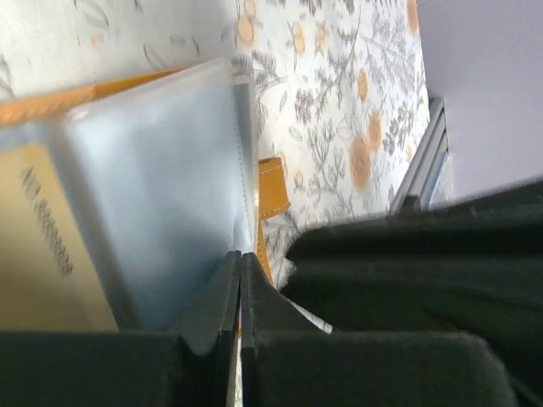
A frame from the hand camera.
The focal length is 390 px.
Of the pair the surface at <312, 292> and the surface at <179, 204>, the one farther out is the surface at <179, 204>.
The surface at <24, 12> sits 91 mm from the camera.
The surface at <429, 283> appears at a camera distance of 90 mm.
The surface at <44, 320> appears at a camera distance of 83 mm.
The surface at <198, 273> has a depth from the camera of 130 mm.
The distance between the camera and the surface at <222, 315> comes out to 85 mm.
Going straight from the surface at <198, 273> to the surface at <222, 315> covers 47 mm.
